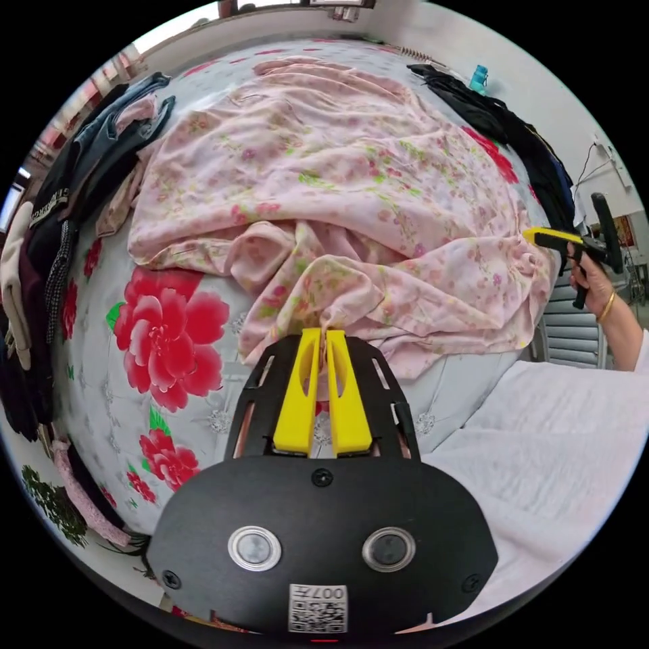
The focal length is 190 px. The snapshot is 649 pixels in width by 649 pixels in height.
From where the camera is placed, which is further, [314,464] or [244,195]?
[244,195]

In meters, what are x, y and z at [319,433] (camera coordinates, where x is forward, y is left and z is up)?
(0.186, 0.009, -0.112)

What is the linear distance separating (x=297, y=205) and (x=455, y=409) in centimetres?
29.9

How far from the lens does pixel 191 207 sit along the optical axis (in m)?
0.177

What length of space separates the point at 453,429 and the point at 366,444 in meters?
0.227

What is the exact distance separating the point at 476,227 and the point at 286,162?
0.950 ft

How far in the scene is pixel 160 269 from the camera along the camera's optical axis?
0.175 m

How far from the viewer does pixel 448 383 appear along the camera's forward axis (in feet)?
0.648

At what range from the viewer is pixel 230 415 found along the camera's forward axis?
0.599 ft

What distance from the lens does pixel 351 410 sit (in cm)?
7.4

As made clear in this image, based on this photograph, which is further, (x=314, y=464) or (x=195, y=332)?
(x=195, y=332)

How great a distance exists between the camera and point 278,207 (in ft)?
0.531

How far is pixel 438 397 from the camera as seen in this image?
0.644 ft

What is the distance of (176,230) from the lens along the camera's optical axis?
0.544 ft

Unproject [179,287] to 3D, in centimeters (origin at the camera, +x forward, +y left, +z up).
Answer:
(17.8, 17.1, 4.7)

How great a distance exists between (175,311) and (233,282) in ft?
0.270

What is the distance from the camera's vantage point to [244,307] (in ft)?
0.602

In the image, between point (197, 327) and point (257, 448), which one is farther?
point (197, 327)

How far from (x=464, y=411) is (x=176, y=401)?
36.7 centimetres

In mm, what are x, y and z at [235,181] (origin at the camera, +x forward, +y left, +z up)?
(188, 121, 193)

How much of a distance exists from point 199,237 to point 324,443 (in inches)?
10.74
